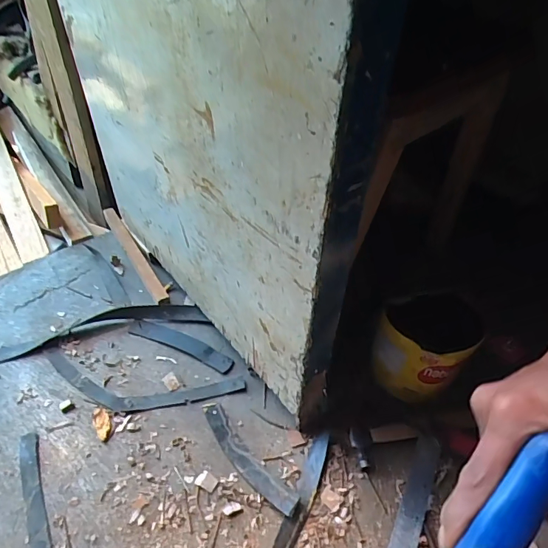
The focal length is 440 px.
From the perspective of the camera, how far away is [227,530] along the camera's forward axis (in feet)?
2.003

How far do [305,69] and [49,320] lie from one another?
699 mm

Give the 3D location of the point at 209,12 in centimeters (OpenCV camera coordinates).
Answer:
(-5.6, -22.6, 38.2)

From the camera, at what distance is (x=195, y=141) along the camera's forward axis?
1.673 feet

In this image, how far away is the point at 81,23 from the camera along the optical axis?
633mm

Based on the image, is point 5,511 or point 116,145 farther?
point 116,145

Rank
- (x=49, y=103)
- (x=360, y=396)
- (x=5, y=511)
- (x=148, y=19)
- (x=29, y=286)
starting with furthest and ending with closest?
(x=49, y=103)
(x=29, y=286)
(x=360, y=396)
(x=5, y=511)
(x=148, y=19)

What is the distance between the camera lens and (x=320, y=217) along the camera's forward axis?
39.4cm

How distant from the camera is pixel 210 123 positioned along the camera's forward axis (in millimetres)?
467

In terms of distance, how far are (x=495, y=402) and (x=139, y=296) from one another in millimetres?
716

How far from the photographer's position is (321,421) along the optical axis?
722 millimetres

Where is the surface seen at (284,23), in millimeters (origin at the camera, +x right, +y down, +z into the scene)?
(8, -182, 321)

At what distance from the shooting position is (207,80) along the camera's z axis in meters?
0.434

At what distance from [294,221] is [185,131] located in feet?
0.628

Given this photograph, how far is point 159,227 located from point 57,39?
0.390m

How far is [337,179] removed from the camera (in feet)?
1.193

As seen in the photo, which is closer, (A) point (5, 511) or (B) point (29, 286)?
(A) point (5, 511)

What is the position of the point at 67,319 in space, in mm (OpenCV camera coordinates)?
(-381, 84, 816)

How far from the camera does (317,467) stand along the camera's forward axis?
67.0 centimetres

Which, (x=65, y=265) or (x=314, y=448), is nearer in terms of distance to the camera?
(x=314, y=448)

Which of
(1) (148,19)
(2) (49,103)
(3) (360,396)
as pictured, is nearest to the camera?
(1) (148,19)

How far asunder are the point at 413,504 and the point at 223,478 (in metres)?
0.277

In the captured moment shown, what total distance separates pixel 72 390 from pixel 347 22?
0.684 m
